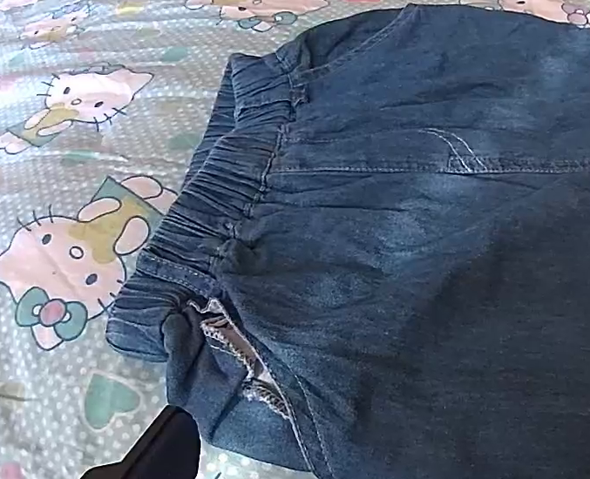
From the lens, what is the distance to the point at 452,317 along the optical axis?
0.671 feet

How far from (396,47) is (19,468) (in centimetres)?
32.0

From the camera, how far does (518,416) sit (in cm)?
17.4

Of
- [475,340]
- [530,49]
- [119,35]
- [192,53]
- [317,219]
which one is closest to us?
[475,340]

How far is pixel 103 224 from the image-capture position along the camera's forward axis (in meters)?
0.287

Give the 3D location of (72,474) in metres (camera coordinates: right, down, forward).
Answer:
(-0.104, 0.100, 0.210)

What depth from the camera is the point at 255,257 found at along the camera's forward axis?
239 millimetres

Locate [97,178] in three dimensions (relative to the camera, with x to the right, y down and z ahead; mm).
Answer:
(-124, -38, 317)

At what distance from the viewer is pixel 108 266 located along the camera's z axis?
0.879 ft

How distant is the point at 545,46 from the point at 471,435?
0.941 feet

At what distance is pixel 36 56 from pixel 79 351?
0.353 meters

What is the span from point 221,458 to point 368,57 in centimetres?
24.7

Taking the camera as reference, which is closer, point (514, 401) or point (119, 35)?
point (514, 401)

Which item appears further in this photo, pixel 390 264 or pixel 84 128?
pixel 84 128

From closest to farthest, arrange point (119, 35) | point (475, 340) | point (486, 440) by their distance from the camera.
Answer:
point (486, 440), point (475, 340), point (119, 35)

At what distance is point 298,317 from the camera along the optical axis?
205mm

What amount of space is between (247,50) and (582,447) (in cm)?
34.6

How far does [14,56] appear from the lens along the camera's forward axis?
0.475 meters

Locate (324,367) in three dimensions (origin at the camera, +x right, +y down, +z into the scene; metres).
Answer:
(0.010, 0.045, 0.186)

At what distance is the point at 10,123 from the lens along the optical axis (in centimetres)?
39.0

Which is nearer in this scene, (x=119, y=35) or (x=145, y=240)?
(x=145, y=240)

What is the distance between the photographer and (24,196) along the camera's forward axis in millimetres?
319

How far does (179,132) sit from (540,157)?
8.64 inches
